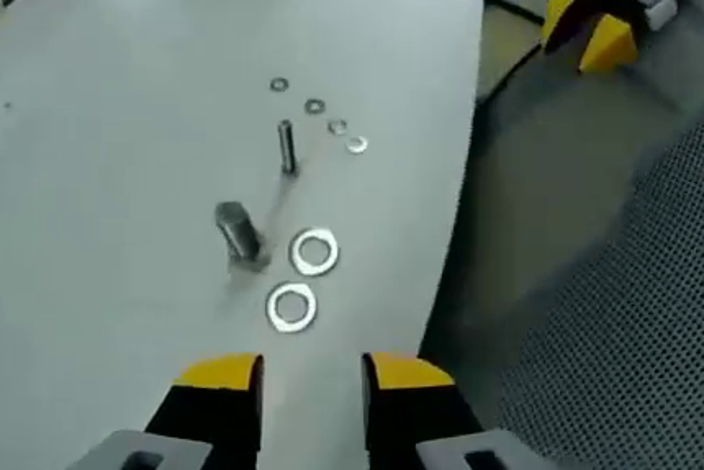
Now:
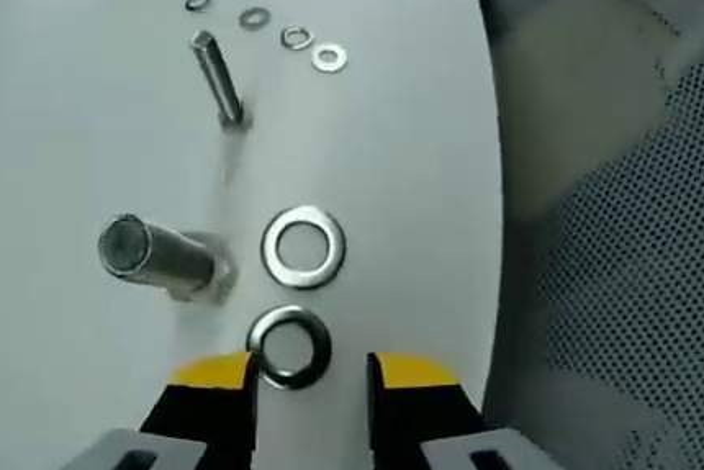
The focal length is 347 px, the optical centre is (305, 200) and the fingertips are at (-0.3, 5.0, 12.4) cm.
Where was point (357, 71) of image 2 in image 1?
[372, 156]
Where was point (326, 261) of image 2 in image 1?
[326, 262]
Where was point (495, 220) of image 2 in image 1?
[439, 264]
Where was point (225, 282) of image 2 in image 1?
[263, 260]
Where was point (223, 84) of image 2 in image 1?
[289, 149]
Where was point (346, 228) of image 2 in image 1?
[343, 247]
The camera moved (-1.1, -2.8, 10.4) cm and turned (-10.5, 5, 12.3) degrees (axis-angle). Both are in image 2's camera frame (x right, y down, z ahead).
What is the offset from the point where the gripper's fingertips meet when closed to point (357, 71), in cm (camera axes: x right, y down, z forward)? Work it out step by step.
In image 1: (372, 156)
Lens distortion: small
With the camera's turn undone = (372, 156) rotated by (10.5, -5, -12.3) degrees = (325, 80)
Parallax in x = 325 - 357 = -32 px
Pixels from centre = 325 - 305 = 20 px
Depth = (focal length × move right - pixels from centre × move ahead) / parallax = (347 × (-1.1) - 20 × 10.4) / (-32) = (-381.7 - 208) / (-32) = -589.7 / (-32) = 18.4 cm
Right of the camera ≈ 2.9 cm
Down from the camera ≈ -7.3 cm
Offset = (right, down, depth) - fingertips = (2.9, -7.3, 18.4) - (-0.3, 5.0, 12.4) = (3.2, -12.3, 6.0) cm
Between the fingers? no
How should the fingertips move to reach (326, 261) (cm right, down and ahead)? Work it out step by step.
In image 1: (326, 262)
Lens distortion: small
With the camera's turn undone = (326, 262) rotated by (10.5, -5, -12.3) degrees = (302, 196)
Parallax in y = 196 - 261 = -65 px
Pixels from centre = 196 - 200 = -4 px
Depth = (focal length × move down - pixels from centre × move ahead) / parallax = (347 × (-2.8) - (-4) × 10.4) / (-65) = (-971.6 - (-41.6)) / (-65) = -930 / (-65) = 14.3 cm
Right of the camera = (x - centre x) × depth / focal length = (326 - 305) × 14.3 / 347 = 0.9 cm
Down from the camera = (y - centre y) × depth / focal length = (261 - 200) × 14.3 / 347 = 2.5 cm
Offset = (right, down, depth) - fingertips = (0.9, 2.5, 14.3) - (-0.3, 5.0, 12.4) = (1.2, -2.5, 1.9) cm
Between the fingers? no
